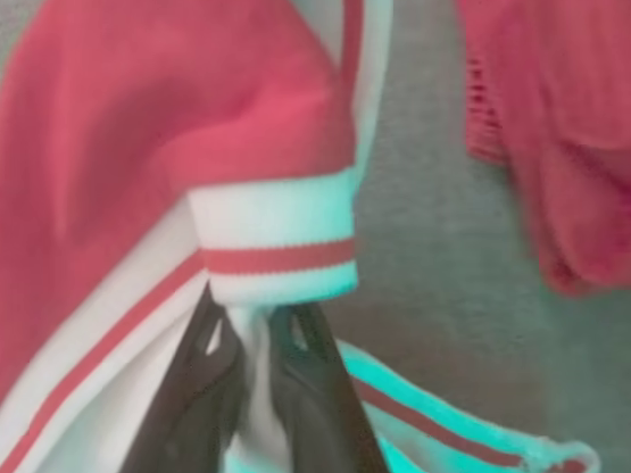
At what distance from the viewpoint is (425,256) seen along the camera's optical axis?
16.5 centimetres

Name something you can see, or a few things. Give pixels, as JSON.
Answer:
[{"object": "striped cuff", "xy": [275, 240]}, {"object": "red cloth", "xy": [158, 99]}]

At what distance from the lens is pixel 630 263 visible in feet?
0.387

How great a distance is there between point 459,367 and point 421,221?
4.2 centimetres

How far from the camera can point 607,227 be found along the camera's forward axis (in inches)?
4.67

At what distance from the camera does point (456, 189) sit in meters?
0.167

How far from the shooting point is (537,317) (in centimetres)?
15.8

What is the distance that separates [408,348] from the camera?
0.162 meters

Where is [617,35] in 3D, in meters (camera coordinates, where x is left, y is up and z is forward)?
(-0.059, 0.039, 0.116)

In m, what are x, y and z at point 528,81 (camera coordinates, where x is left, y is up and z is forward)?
(-0.046, 0.034, 0.128)

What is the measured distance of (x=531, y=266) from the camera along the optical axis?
16.0cm

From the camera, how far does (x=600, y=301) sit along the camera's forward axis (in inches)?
6.13

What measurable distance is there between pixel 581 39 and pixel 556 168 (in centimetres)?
2.6
